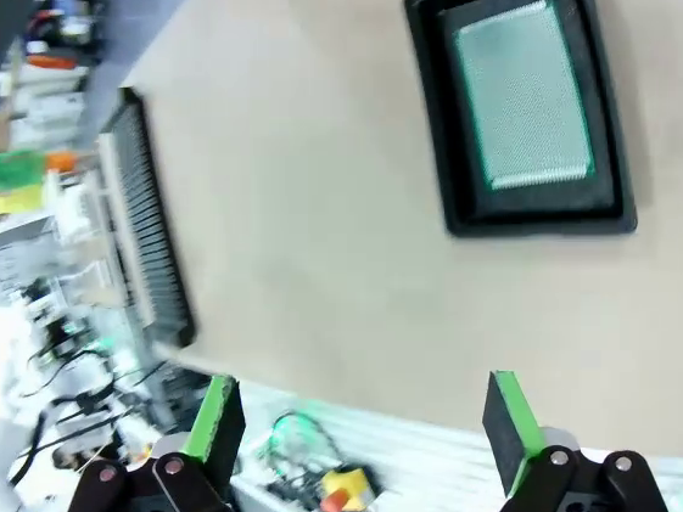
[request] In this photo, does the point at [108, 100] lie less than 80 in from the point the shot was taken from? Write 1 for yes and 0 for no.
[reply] 0
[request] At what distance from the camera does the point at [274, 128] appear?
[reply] 18.7 in
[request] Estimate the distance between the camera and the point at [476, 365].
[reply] 14.2 in
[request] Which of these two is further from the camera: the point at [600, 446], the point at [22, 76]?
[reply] the point at [22, 76]
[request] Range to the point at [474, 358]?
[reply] 14.2 in
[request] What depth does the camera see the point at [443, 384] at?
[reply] 15.4 in
